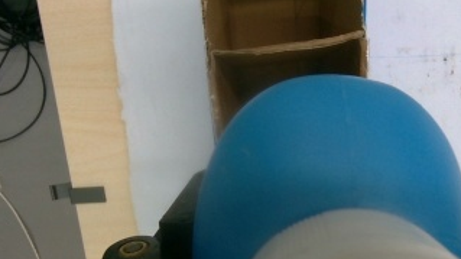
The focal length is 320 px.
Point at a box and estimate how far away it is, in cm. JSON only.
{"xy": [282, 36], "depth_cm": 34.6}
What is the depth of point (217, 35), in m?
0.238
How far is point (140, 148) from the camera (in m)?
0.380
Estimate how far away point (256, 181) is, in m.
0.080
